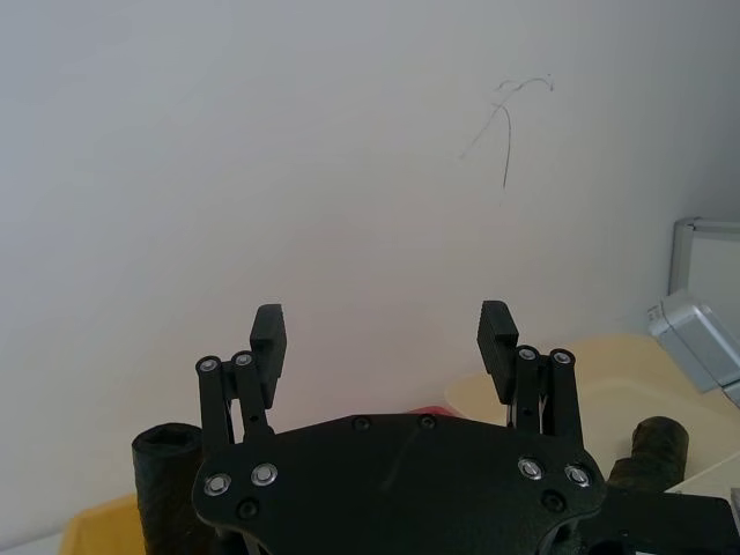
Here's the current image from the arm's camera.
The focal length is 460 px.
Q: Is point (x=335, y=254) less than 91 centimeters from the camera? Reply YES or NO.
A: YES.
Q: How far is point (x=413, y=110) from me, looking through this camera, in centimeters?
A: It's 51.7 centimeters away.
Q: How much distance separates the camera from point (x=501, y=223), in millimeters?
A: Close to 621 millimeters.
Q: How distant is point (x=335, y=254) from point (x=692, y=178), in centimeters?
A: That's roughly 67.5 centimeters.
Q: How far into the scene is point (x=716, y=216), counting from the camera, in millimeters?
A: 837 millimeters or so.
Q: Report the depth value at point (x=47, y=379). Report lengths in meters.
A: It's roughly 0.404 meters from the lens.
